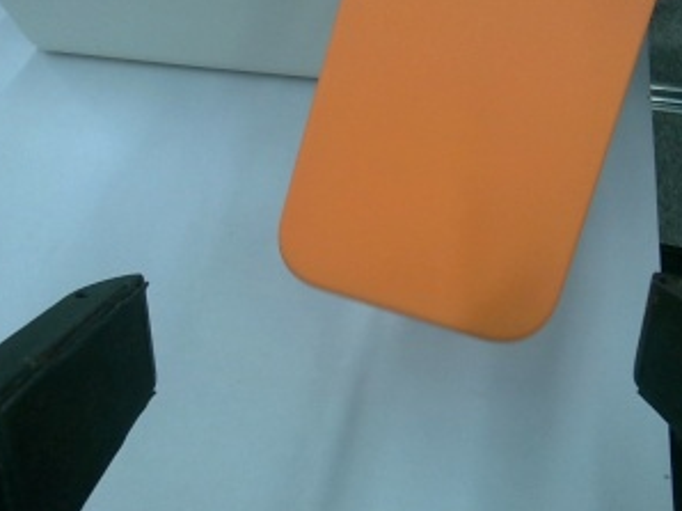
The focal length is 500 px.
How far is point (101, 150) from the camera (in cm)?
28.3
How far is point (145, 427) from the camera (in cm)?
20.0
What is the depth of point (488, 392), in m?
0.197
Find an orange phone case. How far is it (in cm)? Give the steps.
Location: (477, 72)
Endpoints: (318, 86), (598, 171)
Size in pixels = √((598 − 318)² + (171 − 86)²) = 293 px
Actual size ≈ 7.3 cm
Depth = focal length × actual size / size in pixels = 500 × 7.3 / 293 = 12.5 cm
